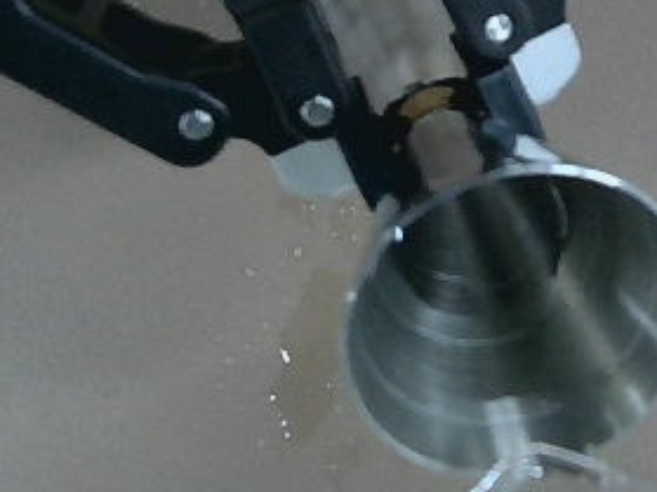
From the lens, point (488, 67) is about 16.0 cm away.
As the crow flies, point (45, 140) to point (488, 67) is 20.0 cm.
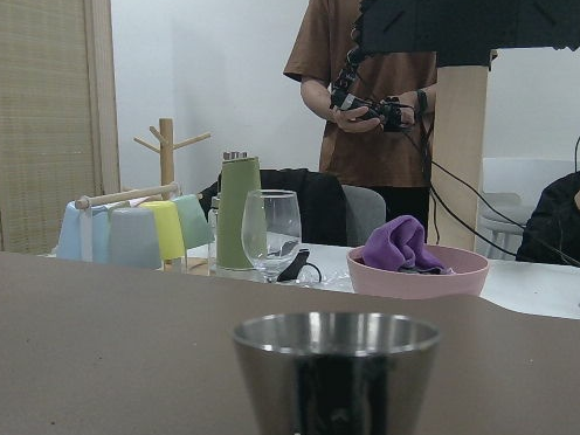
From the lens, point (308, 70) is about 155.7 cm away.
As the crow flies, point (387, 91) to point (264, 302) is 110.2 cm.
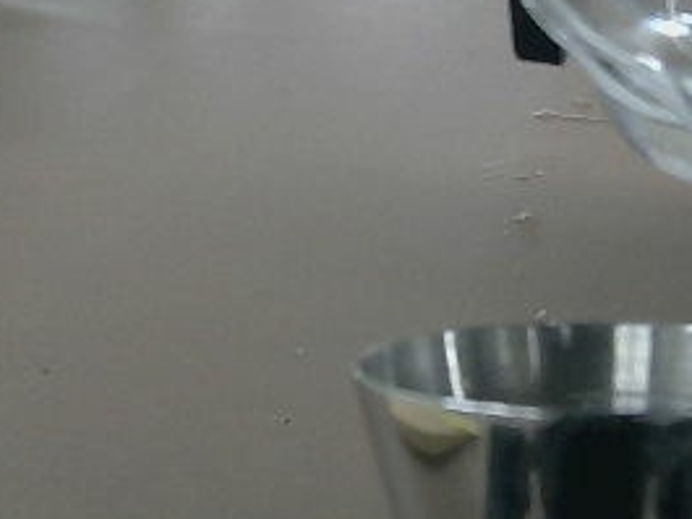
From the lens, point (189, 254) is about 53.0 cm away.
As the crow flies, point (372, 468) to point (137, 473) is 7.5 cm.
